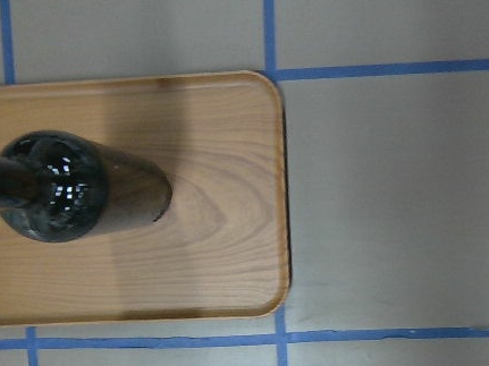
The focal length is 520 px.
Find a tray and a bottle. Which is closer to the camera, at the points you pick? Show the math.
Tray: pixel (213, 260), depth ≈ 48.8 cm
Bottle: pixel (59, 186), depth ≈ 30.8 cm
Compare the depths: 30.8 < 48.8
Closer: bottle
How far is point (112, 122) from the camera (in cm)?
47.9
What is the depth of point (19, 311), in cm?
50.4
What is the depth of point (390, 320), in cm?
49.0
